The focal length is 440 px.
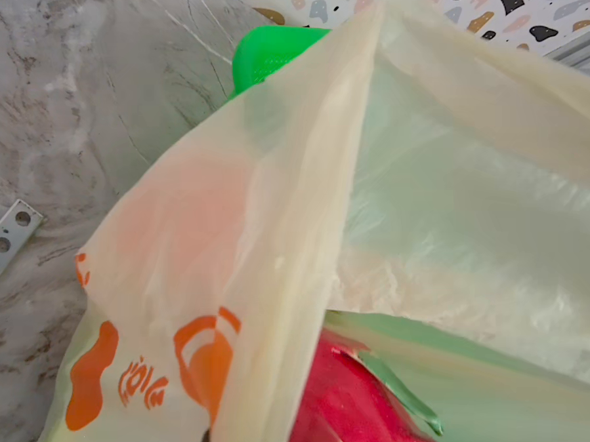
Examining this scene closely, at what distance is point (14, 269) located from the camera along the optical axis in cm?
24.7

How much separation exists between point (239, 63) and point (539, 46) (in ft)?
1.992

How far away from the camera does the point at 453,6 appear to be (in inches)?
24.71

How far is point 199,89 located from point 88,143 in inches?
5.44

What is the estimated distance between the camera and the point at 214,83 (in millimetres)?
433

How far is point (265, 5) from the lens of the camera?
0.563 meters

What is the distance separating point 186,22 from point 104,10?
3.70 inches

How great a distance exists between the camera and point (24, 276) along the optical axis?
250 millimetres

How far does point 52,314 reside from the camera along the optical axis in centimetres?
25.7

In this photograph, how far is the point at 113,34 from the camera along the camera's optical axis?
0.356 meters

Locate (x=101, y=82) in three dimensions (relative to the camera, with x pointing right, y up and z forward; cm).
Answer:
(-15.6, 10.3, 33.2)

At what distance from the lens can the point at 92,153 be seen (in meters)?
0.308

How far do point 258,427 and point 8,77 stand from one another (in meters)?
0.305

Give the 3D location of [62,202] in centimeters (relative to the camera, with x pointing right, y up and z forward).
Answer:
(-15.8, 1.1, 28.0)

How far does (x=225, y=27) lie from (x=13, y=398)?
39.6cm

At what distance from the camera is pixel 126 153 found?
330 millimetres

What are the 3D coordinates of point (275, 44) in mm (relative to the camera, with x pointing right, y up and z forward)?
(-17, 130, 346)
